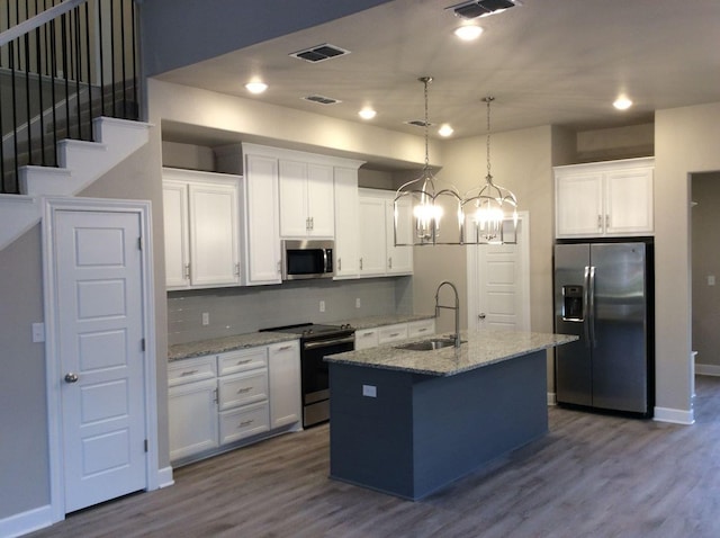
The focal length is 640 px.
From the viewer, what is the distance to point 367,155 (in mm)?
6523

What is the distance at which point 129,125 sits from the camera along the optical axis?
4.39 meters

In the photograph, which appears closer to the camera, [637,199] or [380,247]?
[637,199]

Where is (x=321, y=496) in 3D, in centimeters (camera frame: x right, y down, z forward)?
(-27, 156, 436)

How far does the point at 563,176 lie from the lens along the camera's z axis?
6.59m

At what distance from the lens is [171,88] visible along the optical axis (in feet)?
15.4

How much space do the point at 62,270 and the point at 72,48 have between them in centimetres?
290

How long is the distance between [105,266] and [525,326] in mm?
4352

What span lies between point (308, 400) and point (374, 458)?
166 centimetres

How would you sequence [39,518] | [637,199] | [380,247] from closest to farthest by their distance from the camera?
1. [39,518]
2. [637,199]
3. [380,247]

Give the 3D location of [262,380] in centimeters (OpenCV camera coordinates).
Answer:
(-85, 98, 557)

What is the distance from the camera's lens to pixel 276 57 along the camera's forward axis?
4121mm

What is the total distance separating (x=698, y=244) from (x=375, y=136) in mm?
4655

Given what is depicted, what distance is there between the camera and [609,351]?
6215 mm

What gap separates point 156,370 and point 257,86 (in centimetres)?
222

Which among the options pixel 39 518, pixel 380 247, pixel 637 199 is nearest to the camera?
pixel 39 518

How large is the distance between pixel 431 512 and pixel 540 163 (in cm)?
397

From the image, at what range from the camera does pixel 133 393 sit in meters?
4.45

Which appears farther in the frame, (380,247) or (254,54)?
(380,247)

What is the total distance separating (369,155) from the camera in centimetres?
653

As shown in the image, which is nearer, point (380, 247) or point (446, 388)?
point (446, 388)

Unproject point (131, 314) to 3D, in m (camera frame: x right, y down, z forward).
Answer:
(-1.59, 0.32, 4.43)

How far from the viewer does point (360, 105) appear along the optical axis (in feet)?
18.1
